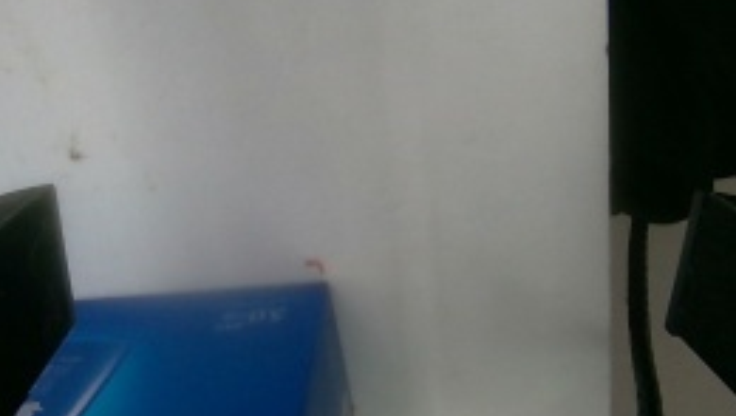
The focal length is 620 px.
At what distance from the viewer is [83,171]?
30.6 centimetres

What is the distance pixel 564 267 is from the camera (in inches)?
12.61

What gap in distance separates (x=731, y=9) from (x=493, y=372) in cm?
23.1

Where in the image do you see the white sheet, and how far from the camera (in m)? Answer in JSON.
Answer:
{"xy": [273, 60], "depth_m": 0.279}

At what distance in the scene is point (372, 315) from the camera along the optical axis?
336mm

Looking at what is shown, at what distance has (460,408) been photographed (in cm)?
36.2

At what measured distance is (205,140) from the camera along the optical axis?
296 millimetres

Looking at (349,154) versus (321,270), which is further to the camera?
(321,270)

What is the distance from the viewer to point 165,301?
1.080 ft

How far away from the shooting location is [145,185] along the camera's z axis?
1.010 ft

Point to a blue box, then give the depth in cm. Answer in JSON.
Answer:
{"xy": [188, 411], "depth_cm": 24.6}

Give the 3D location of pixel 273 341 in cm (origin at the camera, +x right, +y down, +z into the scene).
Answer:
(-4.5, 6.2, 28.6)

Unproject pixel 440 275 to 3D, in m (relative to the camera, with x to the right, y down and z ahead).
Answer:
(0.036, 0.035, 0.324)

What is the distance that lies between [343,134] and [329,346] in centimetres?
10.6

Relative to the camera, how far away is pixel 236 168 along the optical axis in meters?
0.302

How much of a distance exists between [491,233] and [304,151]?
0.332 ft

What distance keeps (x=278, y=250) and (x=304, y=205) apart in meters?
0.030

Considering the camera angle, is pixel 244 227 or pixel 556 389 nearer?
pixel 244 227

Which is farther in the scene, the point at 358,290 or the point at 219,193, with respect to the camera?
the point at 358,290
